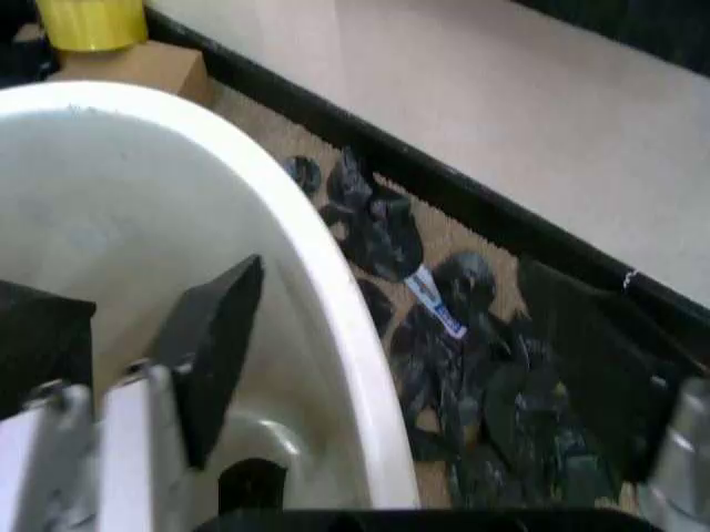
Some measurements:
Looking at this photo, what's the depth of the point at (518,229)? Give it in meters. Round it.
=> Approximately 0.37 m.
Looking at this photo, what's the depth of the point at (596,73)? Give it in meters. Round it.
=> Approximately 0.24 m.
Looking at this photo, what's the depth of the point at (608,253)? Give it in meters. Round it.
=> Approximately 0.32 m.
Looking at this photo, what's the depth of the point at (596,122)? Give it in meters. Round it.
=> Approximately 0.26 m.
